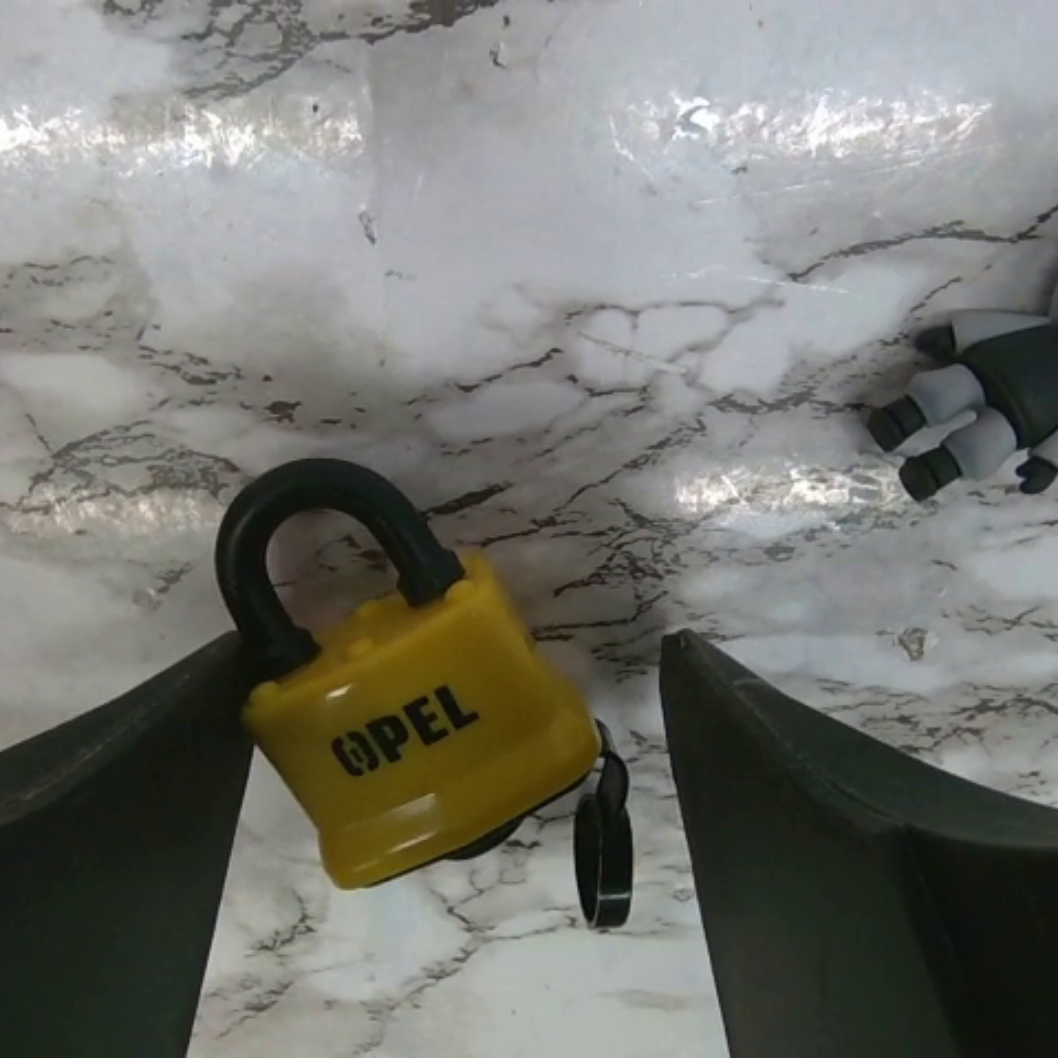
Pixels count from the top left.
**Question:** Give your best guess for how wide the padlock is. [mm] A rough figure will do. Leave out the unit.
**Answer:** 44

**Question:** Compute the depth of the padlock in camera coordinates. [mm] A rough figure will do. Leave out the unit.
**Answer:** 129

**Question:** Report the longest visible dimension of the padlock. [mm] A rough figure will do. Leave out the unit.
**Answer:** 67

